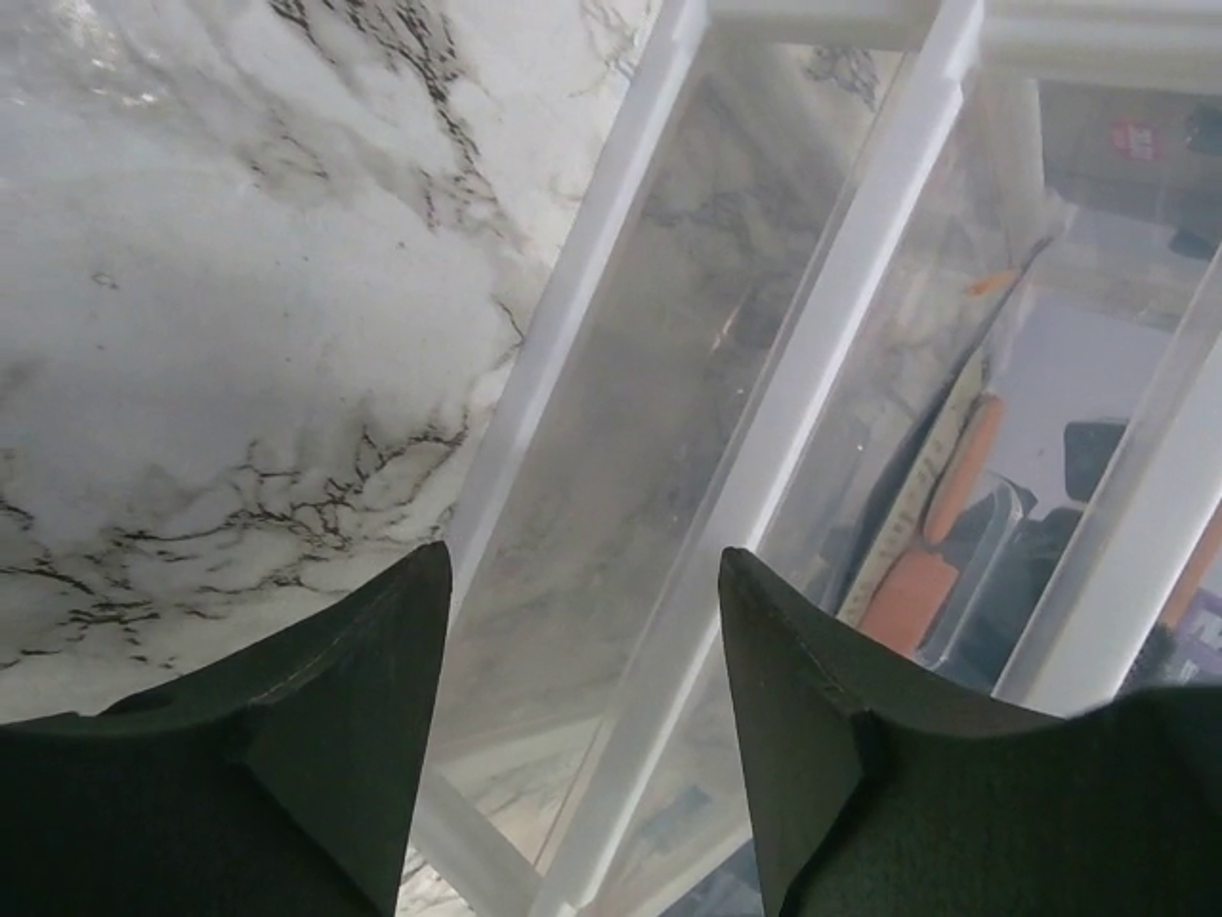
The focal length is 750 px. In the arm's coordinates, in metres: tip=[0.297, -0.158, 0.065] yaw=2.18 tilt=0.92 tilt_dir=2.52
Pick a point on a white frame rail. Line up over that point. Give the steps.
White frame rail: pixel (802, 421)
Going straight down, the gripper lands at: (415, 467)
Error right in the image ~ 0.040 m
Error up in the image ~ 0.023 m
Image right, in the arm's axes = (cos(yaw), sin(yaw)) = (cos(2.18), sin(2.18)) = (-0.572, 0.820)
Image up, in the arm's axes = (-sin(yaw), cos(yaw)) = (-0.820, -0.572)
Move = error right * image right + error up * image up = 0.040 * (-0.572, 0.820) + 0.023 * (-0.820, -0.572) = (-0.042, 0.020) m
Target = tip + move = (0.297, -0.158) + (-0.042, 0.020) = (0.255, -0.138) m
Distance to move = sqrt((-0.042)**2 + 0.020**2) = 0.047 m
Already lined up (within 0.02 m)? 0.047 >= 0.02, so no
